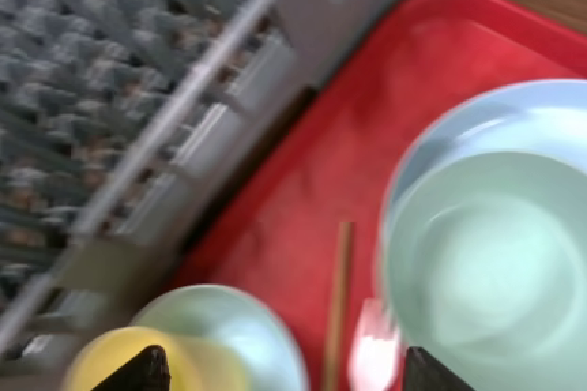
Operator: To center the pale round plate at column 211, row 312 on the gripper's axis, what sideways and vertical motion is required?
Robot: In the tool frame, pointing the fingers straight at the pale round plate at column 211, row 312 calls for a shift of 46 mm left and 104 mm down.
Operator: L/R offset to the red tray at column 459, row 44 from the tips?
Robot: Measured left/right from the fingertips, the red tray at column 459, row 44 sits 115 mm right.
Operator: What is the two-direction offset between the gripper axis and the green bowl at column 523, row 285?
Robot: The alignment correction needed for the green bowl at column 523, row 285 in the gripper's frame is 132 mm right and 71 mm down.
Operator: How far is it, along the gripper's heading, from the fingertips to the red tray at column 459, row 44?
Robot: Measured along the approach axis, the fingertips are short of the red tray at column 459, row 44 by 239 mm.
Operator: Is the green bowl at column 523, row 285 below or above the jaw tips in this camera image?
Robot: In the camera image, the green bowl at column 523, row 285 is above the jaw tips.
